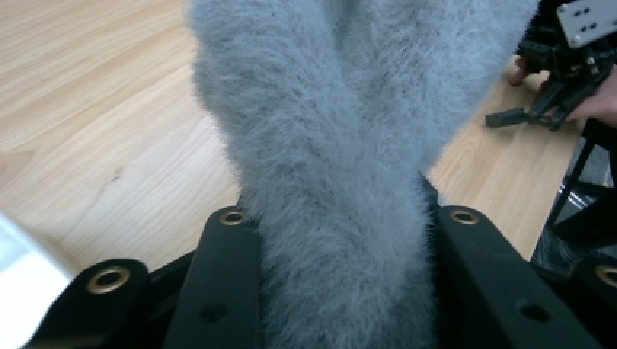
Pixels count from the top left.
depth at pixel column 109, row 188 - 266 millimetres
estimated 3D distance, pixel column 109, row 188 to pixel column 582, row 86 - 485 millimetres
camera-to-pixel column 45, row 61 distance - 296 millimetres
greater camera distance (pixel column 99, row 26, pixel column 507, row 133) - pixel column 507, row 133
